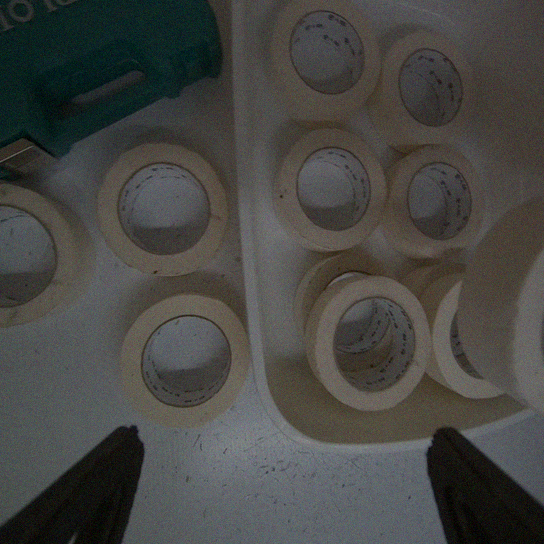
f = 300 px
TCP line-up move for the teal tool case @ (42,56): Left 0.198 m, up 0.123 m.
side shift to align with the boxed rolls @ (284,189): Left 0.001 m.
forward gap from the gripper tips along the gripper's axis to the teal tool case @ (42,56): 0.231 m.
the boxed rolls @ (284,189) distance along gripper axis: 0.237 m.
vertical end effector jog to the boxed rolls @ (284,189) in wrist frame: Up 0.021 m.
